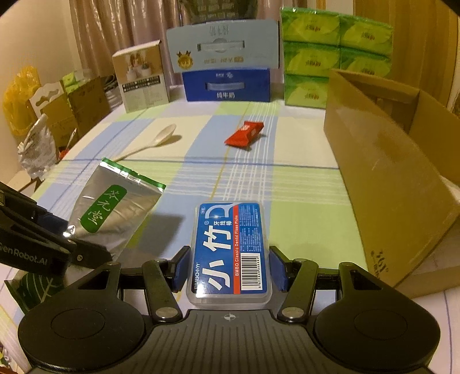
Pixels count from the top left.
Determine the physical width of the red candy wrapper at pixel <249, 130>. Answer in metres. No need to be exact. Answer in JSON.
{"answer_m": 0.03}
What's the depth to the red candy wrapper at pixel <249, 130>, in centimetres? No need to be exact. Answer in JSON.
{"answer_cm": 34}
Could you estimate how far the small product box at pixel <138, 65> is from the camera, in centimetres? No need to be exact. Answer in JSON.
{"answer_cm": 45}
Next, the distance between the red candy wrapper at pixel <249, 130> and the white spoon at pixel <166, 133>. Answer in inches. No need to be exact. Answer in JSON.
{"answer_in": 6}
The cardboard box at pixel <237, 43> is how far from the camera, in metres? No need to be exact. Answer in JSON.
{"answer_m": 0.40}
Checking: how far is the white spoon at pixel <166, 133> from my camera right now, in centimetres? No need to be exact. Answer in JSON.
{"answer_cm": 38}
